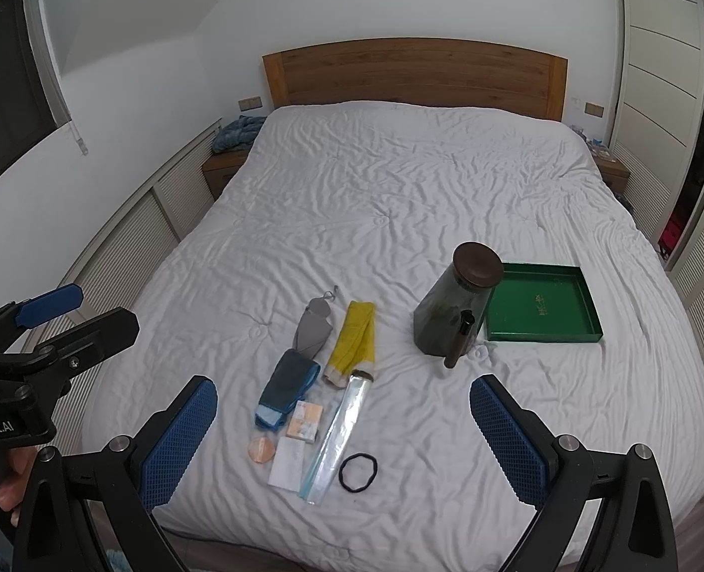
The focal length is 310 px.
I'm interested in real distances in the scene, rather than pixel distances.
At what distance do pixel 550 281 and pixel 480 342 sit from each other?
0.287m

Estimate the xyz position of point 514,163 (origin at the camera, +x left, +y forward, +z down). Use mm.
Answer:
(-662, 1096, -497)

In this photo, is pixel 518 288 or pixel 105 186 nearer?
pixel 518 288

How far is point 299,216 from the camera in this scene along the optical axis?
38.55 inches

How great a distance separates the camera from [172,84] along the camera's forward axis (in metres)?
1.260

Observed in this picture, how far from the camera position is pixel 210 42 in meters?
1.333

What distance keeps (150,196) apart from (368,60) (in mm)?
1397

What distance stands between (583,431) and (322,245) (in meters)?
0.792

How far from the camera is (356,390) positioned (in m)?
0.583

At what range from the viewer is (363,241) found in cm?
85.5

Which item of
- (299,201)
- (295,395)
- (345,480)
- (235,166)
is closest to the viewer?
(345,480)

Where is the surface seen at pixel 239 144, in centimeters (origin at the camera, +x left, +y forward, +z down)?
(69.3, 174.0, -88.6)

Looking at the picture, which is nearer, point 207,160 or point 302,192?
point 302,192

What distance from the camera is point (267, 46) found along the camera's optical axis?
1.396 metres

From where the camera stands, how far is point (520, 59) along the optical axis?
1230mm

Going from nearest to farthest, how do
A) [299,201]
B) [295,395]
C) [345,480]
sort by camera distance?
[345,480] → [295,395] → [299,201]

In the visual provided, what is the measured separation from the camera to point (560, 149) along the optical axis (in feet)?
3.610

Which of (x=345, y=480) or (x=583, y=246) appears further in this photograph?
(x=583, y=246)

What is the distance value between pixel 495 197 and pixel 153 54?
1.729m

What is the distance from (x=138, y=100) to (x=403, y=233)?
1.425 meters

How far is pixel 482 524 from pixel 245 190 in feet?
4.129

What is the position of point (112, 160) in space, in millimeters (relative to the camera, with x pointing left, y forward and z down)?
(1089, 1042, -575)

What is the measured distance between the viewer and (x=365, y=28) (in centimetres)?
129.5
